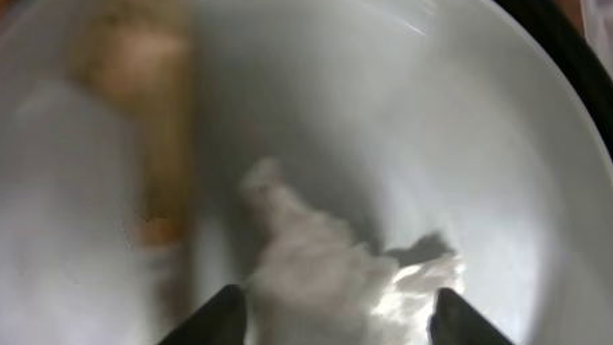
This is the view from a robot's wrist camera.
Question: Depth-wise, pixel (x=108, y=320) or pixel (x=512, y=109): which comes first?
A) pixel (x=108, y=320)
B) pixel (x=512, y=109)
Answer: B

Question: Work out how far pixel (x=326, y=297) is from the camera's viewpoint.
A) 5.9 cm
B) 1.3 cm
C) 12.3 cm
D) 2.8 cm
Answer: C

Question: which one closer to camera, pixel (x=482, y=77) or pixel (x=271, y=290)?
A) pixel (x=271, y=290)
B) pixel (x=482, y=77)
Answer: B

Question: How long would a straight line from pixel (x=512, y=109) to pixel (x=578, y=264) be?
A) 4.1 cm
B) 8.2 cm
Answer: A

